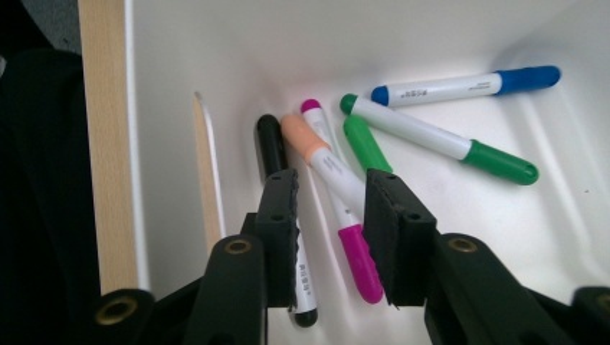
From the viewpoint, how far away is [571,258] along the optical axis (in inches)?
8.14

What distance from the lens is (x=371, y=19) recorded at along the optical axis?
0.17 meters

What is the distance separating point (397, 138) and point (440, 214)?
2.35 inches

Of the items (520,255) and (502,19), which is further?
(520,255)

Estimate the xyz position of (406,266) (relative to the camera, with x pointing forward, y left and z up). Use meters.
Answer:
(0.074, -0.024, -0.022)

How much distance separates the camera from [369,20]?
0.17m

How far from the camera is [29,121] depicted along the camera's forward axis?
0.26m

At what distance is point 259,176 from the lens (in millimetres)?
208

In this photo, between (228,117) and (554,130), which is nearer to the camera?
(228,117)

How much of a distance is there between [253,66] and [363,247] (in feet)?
0.41

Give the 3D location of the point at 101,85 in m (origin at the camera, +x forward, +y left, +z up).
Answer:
(0.232, 0.152, 0.065)

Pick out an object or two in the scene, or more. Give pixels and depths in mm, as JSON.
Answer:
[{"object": "blue marker", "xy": [459, 85], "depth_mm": 215}, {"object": "peach-capped marker", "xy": [321, 154], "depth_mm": 196}, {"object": "pink-tipped marker", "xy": [314, 114], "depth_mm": 212}, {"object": "black marker", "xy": [271, 147], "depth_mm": 199}]

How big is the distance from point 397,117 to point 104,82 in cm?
21.6

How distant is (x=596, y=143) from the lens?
0.21 meters

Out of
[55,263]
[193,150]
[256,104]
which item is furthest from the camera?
[55,263]

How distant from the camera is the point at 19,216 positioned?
233mm

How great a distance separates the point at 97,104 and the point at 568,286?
0.35 meters

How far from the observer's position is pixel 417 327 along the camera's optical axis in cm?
19.6
